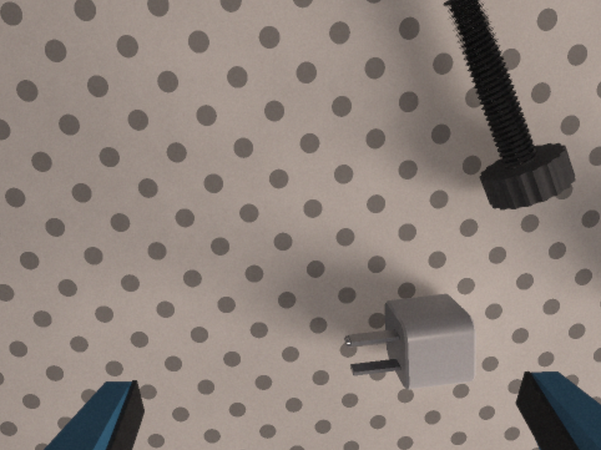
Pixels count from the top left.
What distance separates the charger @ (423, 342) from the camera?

Approx. 6.7 in.

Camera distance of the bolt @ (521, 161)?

Approx. 6.7 in.

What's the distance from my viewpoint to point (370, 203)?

Approx. 7.4 in.

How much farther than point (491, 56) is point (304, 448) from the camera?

Approx. 1.9 in.

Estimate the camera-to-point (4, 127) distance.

Approx. 6.7 in.

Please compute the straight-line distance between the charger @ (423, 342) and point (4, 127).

Approx. 6.7 in.

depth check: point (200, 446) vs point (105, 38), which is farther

Point (200, 446).

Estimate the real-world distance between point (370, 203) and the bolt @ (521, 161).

Approx. 2.1 in.

